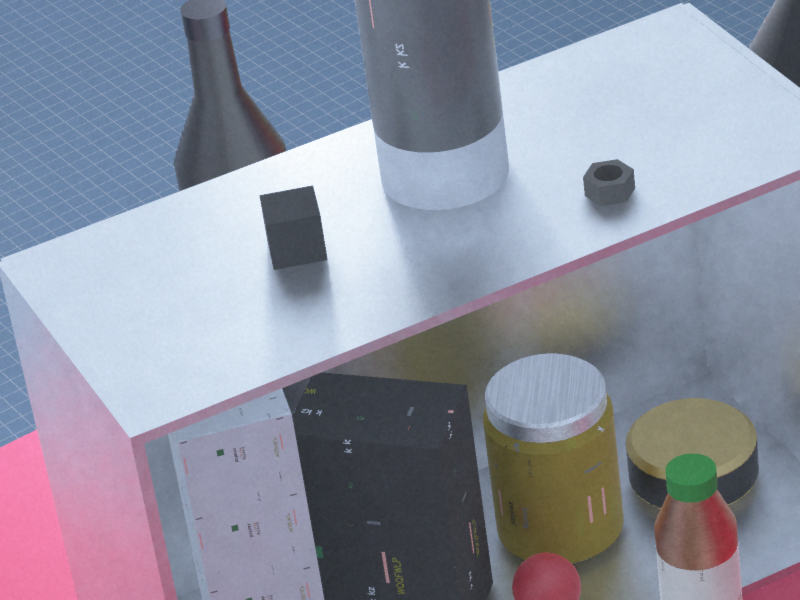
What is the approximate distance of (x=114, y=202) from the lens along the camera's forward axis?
13.214ft

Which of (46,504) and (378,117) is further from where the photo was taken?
(46,504)

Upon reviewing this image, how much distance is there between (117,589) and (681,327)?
463 mm

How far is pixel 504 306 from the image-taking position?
6.525 ft

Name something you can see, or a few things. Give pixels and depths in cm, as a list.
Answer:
- jar (553, 458): 190.3 cm
- can (692, 434): 199.7 cm

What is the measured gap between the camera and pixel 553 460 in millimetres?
1903

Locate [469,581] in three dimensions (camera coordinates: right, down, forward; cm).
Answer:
(4.3, 17.4, 190.0)

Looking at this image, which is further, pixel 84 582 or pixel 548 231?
pixel 84 582

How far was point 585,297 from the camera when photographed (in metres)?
2.02

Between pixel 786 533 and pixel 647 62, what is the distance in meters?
0.32

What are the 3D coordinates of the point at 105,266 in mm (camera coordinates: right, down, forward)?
(-170, -19, 1776)

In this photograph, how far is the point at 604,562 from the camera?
6.425 feet

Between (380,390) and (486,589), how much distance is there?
0.530ft

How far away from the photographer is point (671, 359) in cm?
208.1

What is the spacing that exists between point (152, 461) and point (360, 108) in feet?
7.41

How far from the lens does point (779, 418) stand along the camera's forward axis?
79.65 inches

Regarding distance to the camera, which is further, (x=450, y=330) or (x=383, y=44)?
(x=450, y=330)

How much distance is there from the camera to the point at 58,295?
1.76 m
